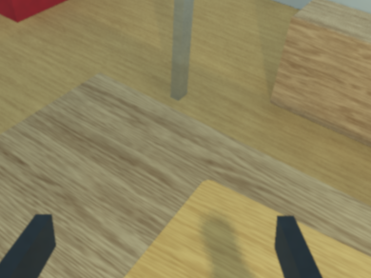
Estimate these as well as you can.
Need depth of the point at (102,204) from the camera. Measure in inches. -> 19.8 inches.
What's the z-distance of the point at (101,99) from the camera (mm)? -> Somewhere near 655 millimeters.
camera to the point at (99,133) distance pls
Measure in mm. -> Estimated at 598 millimeters.
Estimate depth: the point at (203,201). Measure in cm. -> That's 51.4 centimeters.
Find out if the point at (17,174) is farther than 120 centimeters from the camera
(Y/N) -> N
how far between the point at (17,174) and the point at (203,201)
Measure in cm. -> Roughly 24.0 centimeters in a straight line.
